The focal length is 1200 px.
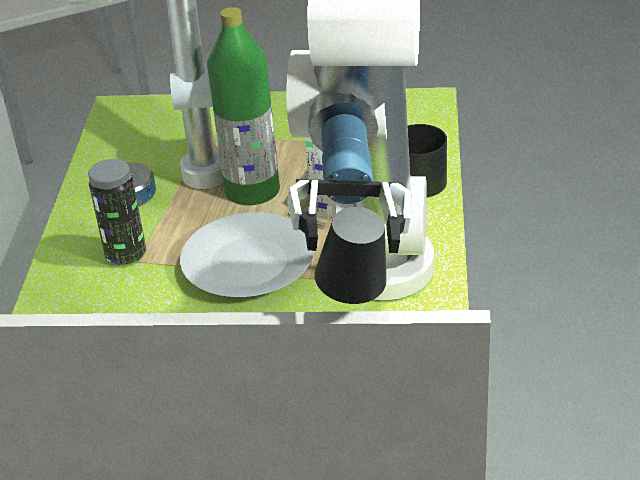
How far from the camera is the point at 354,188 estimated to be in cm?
135.7

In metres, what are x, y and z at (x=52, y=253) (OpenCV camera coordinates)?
(-0.403, 0.020, 1.812)

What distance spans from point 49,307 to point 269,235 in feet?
1.11

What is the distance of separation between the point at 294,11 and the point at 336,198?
9.489ft

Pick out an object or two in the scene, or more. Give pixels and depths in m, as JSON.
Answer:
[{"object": "jar", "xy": [117, 211], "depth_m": 1.710}, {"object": "bottle", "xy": [243, 113], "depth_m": 1.769}]

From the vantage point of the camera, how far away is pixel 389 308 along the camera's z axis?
1.67 m

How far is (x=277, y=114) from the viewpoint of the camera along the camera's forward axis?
2079 millimetres

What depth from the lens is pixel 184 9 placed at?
1.77m

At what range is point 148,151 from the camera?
6.608ft

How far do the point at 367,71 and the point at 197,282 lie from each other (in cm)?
47.2

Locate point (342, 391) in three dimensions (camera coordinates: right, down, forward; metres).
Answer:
(0.026, 0.174, 1.377)

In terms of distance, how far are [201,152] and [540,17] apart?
240.5 cm

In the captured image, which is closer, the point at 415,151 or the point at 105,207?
the point at 105,207

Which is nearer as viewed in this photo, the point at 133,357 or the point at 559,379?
the point at 133,357

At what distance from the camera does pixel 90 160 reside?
2.00 meters

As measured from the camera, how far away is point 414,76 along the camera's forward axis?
12.376 ft

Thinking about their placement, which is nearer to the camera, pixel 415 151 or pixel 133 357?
pixel 133 357

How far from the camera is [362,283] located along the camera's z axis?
50.14 inches
